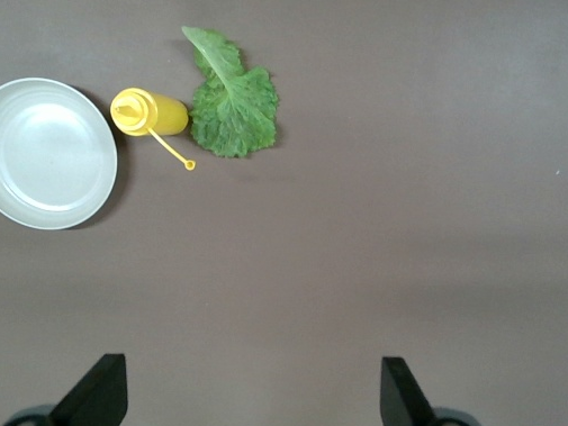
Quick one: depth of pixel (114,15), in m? 0.552
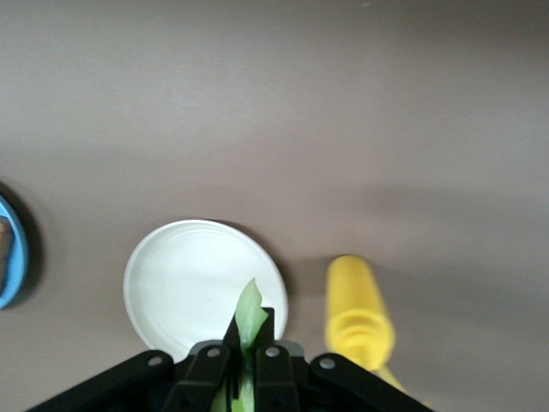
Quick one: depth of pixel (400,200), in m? 0.357
